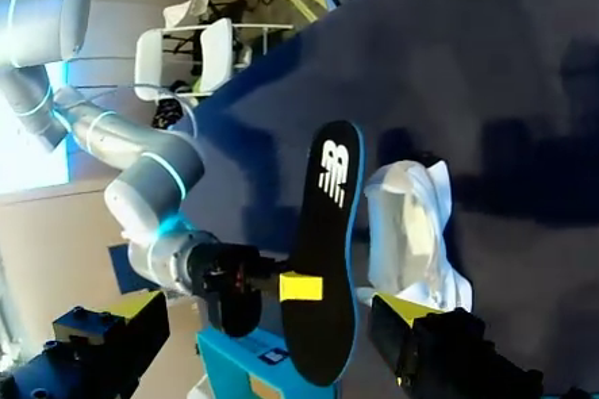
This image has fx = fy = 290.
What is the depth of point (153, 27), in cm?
195.1
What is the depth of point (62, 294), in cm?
175.1
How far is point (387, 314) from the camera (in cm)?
8.8
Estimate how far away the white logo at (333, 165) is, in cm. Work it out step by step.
Physical size ~ 4.8 cm
Opposite edges: (331, 197), (336, 144)
Size in the image = sqrt((336 - 331)**2 + (197 - 144)**2) = 53 px
Depth = focal length * physical size / size in the image = 290 * 4.8 / 53 = 26.3 cm
